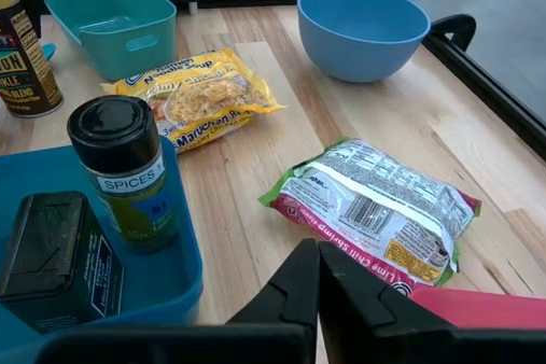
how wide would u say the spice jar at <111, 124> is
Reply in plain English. Edge to edge, the spice jar at <111, 124> spans 1.6 inches.
